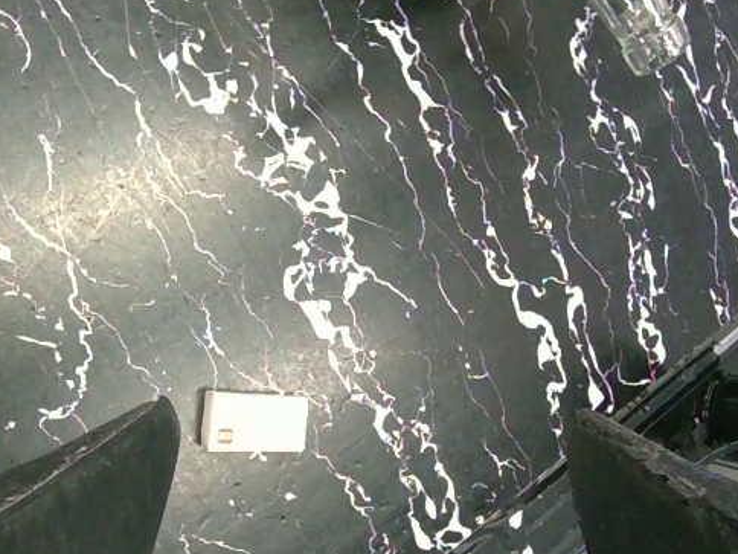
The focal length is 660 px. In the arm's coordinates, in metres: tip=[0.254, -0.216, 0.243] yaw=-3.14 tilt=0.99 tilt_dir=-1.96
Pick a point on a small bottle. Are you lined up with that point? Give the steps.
Small bottle: at (642, 16)
Where the gripper would land if it went straight down: (152, 368)
Offset right in the picture ≈ 0.197 m
Offset up in the picture ≈ 0.173 m
Picture right, in the arm's axes = (cos(yaw), sin(yaw)) = (cos(-3.14), sin(-3.14)) = (-1.000, -0.002)
Picture up, in the arm's axes = (-sin(yaw), cos(yaw)) = (0.002, -1.000)
Move = offset right × picture right + offset up × picture up = 0.197 × (-1.000, -0.002) + 0.173 × (0.002, -1.000) = (-0.197, -0.173) m
New position = tip + move = (0.254, -0.216) + (-0.197, -0.173) = (0.057, -0.389) m
Length of the move = √((-0.197)² + (-0.173)²) = 0.262 m
Lined up (within 0.02 m)? 0.262 ≥ 0.02, so no
